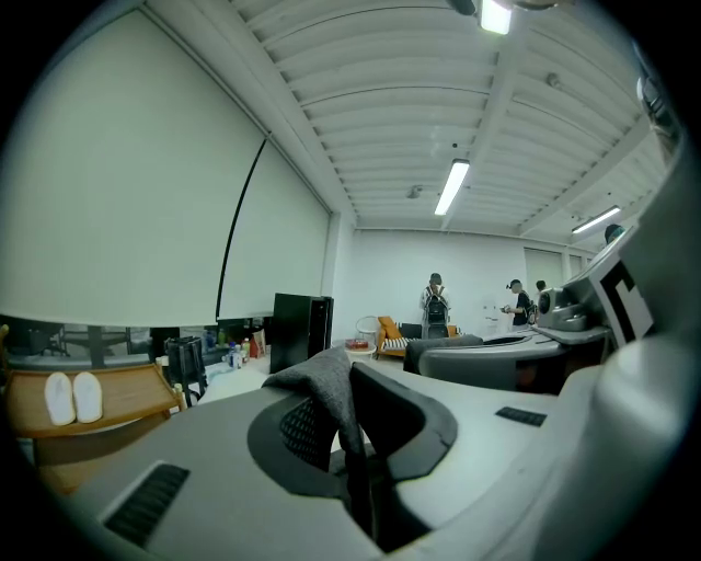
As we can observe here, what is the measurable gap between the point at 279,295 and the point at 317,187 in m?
1.689

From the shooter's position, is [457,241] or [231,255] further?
[457,241]

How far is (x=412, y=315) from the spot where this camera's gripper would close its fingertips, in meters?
3.376

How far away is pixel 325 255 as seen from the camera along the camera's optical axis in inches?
109.68

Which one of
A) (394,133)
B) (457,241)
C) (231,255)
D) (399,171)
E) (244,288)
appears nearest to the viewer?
(231,255)

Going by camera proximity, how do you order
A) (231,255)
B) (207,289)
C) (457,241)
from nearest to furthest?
(207,289)
(231,255)
(457,241)

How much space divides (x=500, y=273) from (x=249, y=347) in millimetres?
4403

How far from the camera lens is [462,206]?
2.564m

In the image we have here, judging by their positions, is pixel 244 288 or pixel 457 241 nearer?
pixel 244 288

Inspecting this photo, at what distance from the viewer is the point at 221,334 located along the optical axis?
1.379 metres

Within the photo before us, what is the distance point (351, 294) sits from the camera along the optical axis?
11.589 ft

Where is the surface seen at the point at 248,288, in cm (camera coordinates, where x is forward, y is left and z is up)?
(131.3, 89.5, -7.0)

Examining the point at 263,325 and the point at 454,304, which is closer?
the point at 263,325

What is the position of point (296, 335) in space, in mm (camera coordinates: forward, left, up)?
(1248, 432, -440)

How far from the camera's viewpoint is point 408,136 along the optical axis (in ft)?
4.734

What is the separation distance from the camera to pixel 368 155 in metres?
1.818

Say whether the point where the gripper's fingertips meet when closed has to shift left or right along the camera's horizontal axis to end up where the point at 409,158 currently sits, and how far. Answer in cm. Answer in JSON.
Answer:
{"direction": "right", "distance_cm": 73.7}

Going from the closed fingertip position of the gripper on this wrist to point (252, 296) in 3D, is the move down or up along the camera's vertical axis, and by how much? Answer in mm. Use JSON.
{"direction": "down", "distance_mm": 88}

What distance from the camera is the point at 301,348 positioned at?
1224mm

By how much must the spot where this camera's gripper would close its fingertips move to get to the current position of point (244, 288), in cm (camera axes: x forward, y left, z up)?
(116.9, 91.4, -1.5)

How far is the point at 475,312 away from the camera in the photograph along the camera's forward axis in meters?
2.834

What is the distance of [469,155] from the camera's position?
142.5 cm

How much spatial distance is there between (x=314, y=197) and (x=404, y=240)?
209.2 centimetres

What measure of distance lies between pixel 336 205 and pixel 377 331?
244.7 centimetres

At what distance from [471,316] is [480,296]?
17.61 inches

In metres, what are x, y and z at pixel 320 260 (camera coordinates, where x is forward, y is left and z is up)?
(2.659, 0.493, 0.335)

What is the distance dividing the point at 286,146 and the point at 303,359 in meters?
2.111
